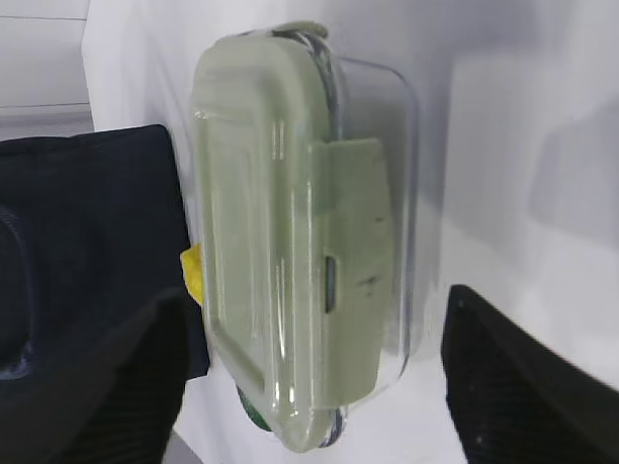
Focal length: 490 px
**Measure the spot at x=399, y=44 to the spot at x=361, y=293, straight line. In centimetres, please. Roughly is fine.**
9

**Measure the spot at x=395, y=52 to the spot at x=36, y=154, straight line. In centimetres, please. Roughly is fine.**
33

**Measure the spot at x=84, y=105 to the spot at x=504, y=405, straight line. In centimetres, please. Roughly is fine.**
107

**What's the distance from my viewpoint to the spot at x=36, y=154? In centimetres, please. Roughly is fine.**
40

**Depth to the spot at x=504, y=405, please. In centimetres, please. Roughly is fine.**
9

